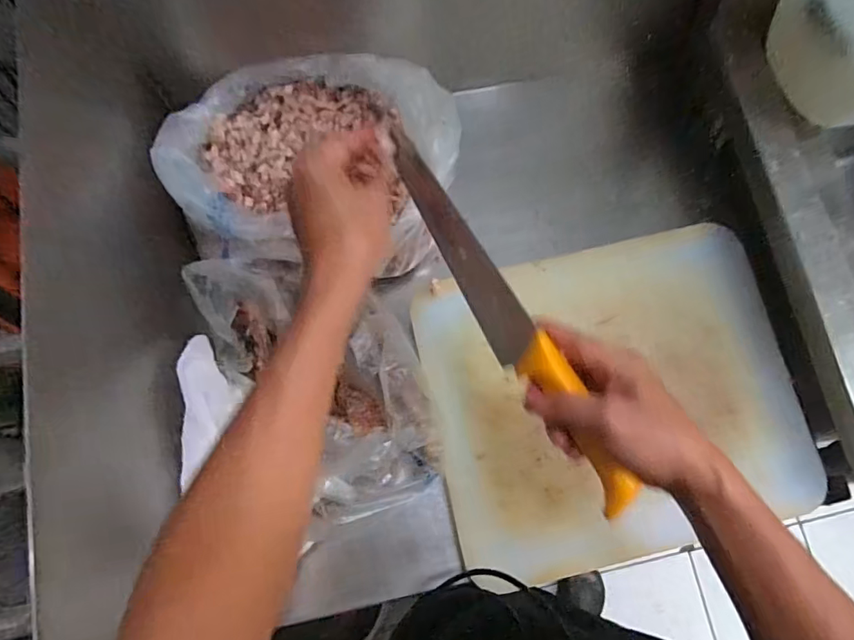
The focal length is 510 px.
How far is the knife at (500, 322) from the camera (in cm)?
39.3
